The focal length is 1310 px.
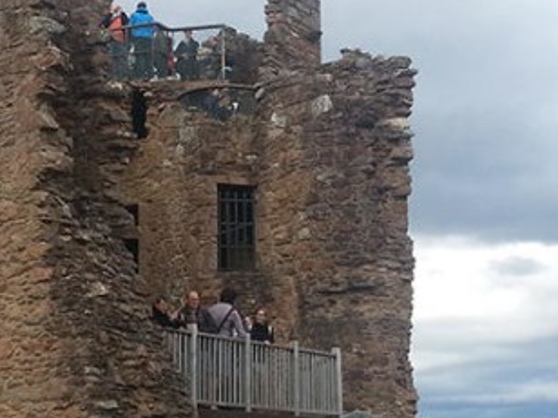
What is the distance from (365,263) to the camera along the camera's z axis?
18.2 metres

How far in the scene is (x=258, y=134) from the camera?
19728 millimetres

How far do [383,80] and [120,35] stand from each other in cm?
430

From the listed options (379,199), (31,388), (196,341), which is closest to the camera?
(31,388)

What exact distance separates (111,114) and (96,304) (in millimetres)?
2353

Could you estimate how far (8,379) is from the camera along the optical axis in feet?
39.6

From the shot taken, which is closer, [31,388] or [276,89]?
[31,388]

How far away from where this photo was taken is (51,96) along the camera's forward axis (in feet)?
41.0

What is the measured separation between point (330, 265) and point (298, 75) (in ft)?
9.66

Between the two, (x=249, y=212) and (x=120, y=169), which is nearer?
(x=120, y=169)

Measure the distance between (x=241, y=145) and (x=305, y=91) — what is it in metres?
1.33

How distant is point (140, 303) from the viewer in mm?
12460

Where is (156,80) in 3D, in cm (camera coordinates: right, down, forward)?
(-189, -200, 2026)

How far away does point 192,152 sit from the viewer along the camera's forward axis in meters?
19.6

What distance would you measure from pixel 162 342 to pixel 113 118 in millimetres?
2487

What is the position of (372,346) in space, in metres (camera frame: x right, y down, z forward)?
(1.24, 1.85, 17.78)

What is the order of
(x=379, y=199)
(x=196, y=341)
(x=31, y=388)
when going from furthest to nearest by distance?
(x=379, y=199), (x=196, y=341), (x=31, y=388)

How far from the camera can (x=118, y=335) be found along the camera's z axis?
12.1m

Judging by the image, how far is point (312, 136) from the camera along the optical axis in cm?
1895

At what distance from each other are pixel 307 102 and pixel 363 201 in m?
1.76

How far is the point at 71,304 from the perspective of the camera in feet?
39.1

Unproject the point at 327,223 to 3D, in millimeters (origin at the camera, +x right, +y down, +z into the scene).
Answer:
(667, 205, 18566)
